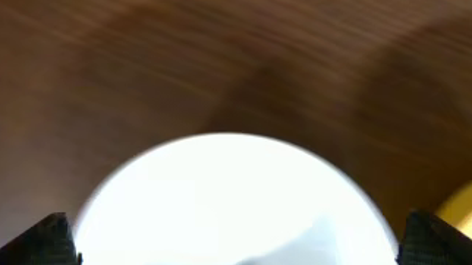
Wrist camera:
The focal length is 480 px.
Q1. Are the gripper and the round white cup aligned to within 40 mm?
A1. no

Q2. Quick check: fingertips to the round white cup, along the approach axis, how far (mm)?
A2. 86 mm

